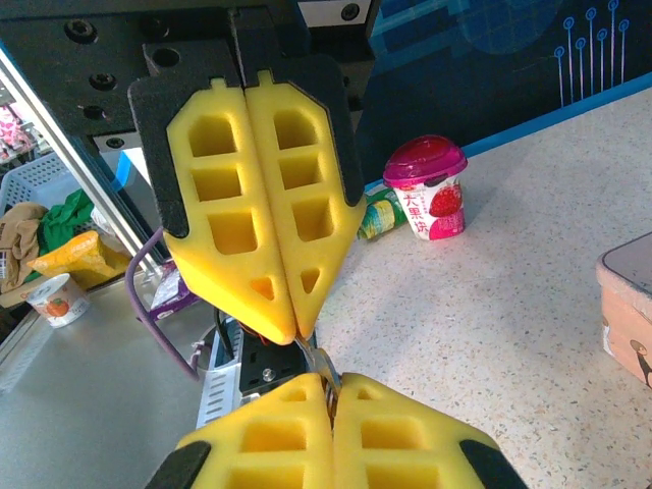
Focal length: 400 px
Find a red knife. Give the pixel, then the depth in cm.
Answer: I don't see a red knife.
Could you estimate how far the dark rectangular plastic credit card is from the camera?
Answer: I can't answer that: there isn't a dark rectangular plastic credit card in the photo.
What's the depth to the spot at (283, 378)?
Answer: Around 39.1 cm
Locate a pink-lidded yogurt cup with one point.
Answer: (426, 188)
